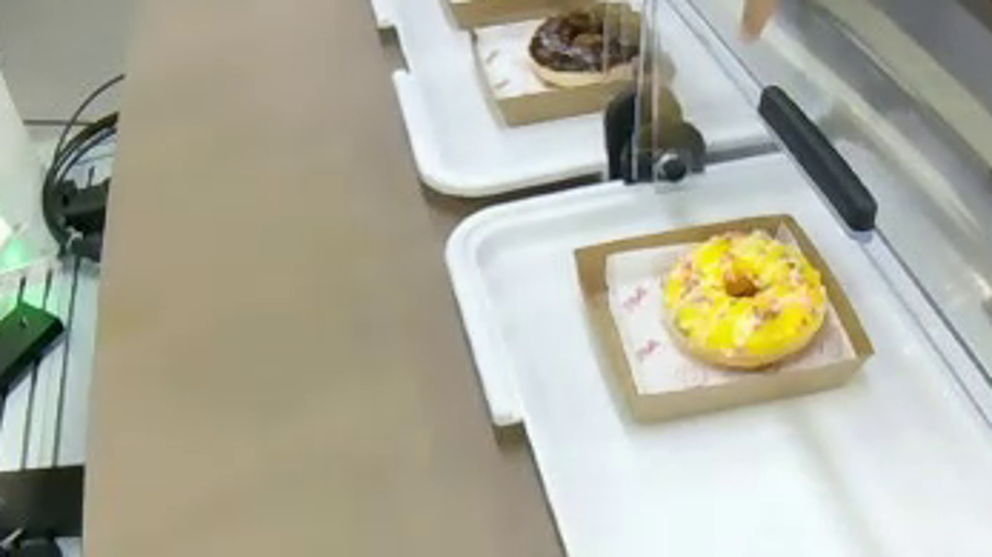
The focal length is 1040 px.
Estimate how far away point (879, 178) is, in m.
0.391
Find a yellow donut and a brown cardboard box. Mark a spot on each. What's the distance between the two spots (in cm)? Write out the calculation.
Yellow donut: at (744, 298), depth ≈ 57.7 cm
Brown cardboard box: at (764, 384), depth ≈ 55.7 cm
Gap in the image plane ≈ 4.9 cm
Depth gap = 57.7 - 55.7 = 2.0 cm
Total distance = √(gap in the image plane² + depth gap²) = √(4.9² + 2.0²) = 5.3 cm
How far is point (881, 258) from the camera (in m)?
0.368
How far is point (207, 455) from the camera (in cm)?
57.6
